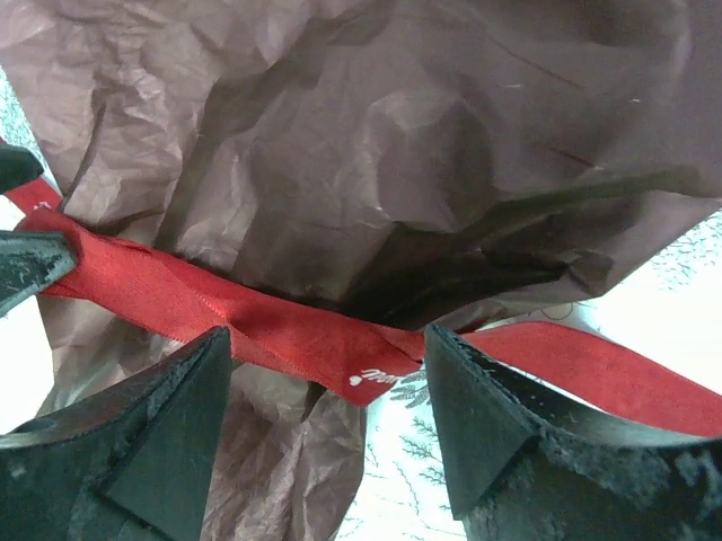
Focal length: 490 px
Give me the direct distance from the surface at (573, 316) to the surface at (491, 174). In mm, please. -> 85 millimeters.
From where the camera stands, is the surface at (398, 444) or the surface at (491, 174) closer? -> The surface at (491, 174).
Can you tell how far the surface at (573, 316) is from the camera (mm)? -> 194 millimeters.
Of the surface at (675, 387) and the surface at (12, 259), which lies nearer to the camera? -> The surface at (12, 259).
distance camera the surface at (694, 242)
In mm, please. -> 183 millimeters.
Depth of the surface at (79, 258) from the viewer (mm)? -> 168 millimeters.
